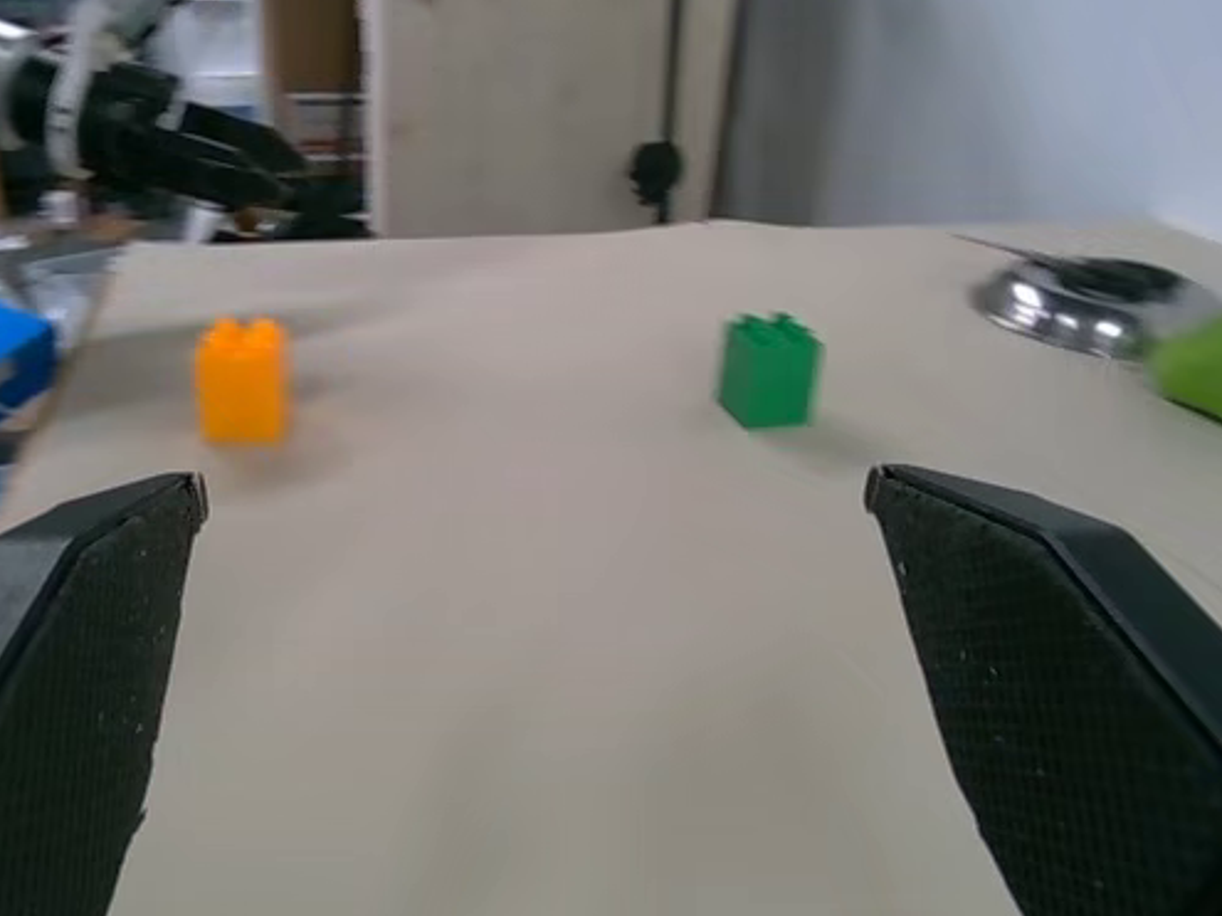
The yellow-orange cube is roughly thirty-six millimetres across.
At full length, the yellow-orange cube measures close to fifty-one millimetres.
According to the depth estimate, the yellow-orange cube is three hundred sixty-eight millimetres from the camera.
